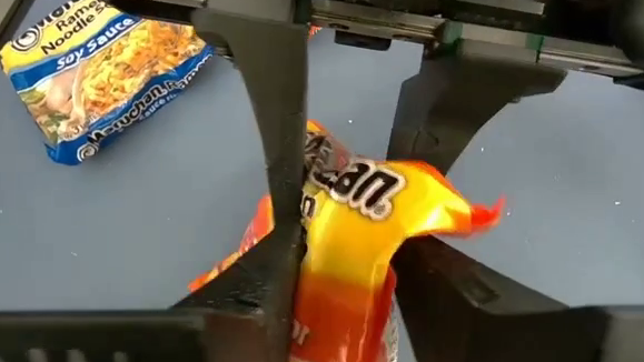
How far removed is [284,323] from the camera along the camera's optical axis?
0.260 ft

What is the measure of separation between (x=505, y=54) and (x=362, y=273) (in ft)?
0.211

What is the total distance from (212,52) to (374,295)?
198mm

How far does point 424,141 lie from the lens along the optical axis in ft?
0.362

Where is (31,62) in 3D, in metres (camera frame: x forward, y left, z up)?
(0.225, 0.184, 0.075)

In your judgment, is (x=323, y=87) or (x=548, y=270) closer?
(x=548, y=270)

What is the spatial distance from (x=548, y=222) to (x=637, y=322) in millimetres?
171

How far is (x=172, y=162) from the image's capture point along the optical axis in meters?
0.222

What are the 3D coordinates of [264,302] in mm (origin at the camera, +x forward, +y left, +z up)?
(63, 10, -21)

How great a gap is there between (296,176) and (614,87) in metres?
0.204

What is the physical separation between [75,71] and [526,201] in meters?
0.267

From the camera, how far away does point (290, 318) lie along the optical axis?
0.088 metres

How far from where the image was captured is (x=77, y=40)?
0.226 meters

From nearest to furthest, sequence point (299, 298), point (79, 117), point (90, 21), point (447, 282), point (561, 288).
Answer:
1. point (447, 282)
2. point (299, 298)
3. point (561, 288)
4. point (79, 117)
5. point (90, 21)

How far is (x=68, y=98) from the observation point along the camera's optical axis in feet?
0.691

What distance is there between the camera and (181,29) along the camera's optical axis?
0.742 feet

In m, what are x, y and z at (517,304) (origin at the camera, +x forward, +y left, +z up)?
(0.061, -0.032, -0.020)

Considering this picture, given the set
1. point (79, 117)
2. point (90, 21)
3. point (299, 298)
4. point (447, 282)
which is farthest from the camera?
point (90, 21)

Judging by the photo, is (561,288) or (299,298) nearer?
(299,298)

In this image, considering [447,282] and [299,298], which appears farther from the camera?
[299,298]

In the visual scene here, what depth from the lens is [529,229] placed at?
0.187m

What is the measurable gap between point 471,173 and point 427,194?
0.401 ft

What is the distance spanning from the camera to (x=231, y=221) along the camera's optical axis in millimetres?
205
